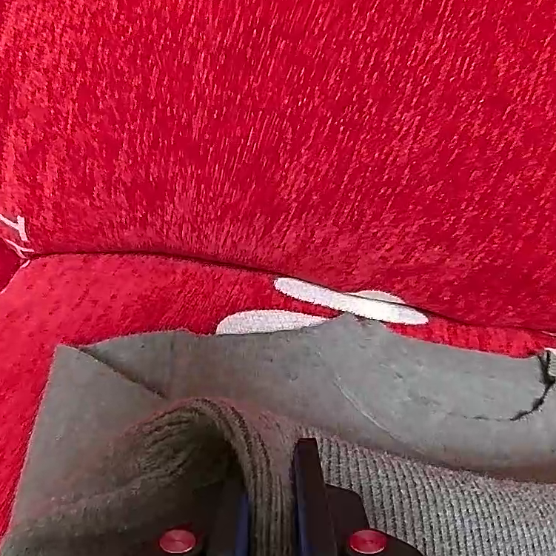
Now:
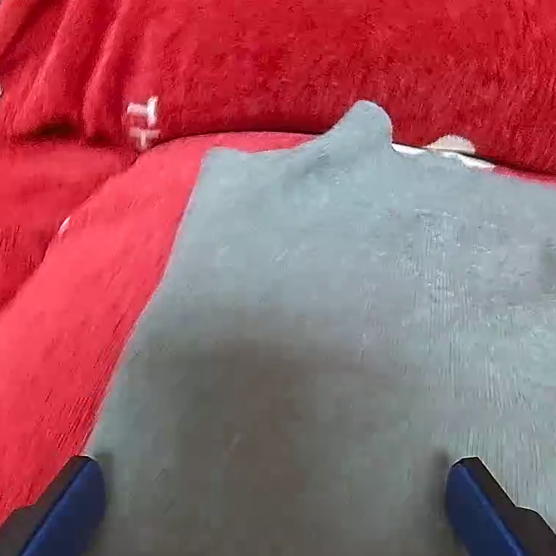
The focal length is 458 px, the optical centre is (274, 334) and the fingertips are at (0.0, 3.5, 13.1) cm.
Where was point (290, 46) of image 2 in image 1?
[174, 182]
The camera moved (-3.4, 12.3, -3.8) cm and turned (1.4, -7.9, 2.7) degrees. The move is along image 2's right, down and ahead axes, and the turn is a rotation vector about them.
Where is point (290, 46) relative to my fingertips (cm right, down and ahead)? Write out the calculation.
In image 1: (174, 182)
Lens distortion: too large to triangulate
Depth ≈ 26.1 cm
Right of the camera ≈ 1.1 cm
Down from the camera ≈ -19.2 cm
From the fingertips = (right, down, depth) − fingertips = (1.1, -19.2, 26.1) − (0.0, 3.5, 13.1) = (1.1, -22.7, 13.0) cm
If I closed now, would that point be between the fingertips? no
